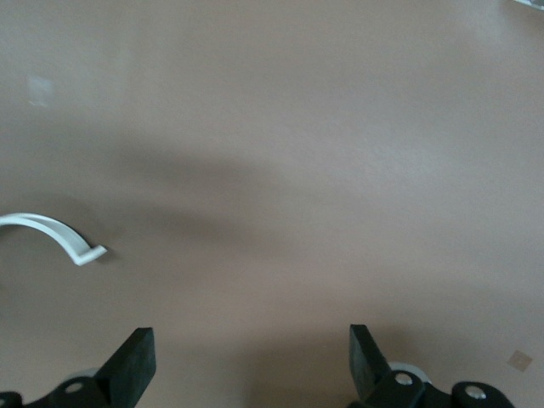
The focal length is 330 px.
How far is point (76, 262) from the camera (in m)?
0.38
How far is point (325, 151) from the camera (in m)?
0.39
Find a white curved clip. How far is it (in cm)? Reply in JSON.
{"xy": [60, 234], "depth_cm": 37.7}
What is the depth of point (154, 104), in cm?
37.1
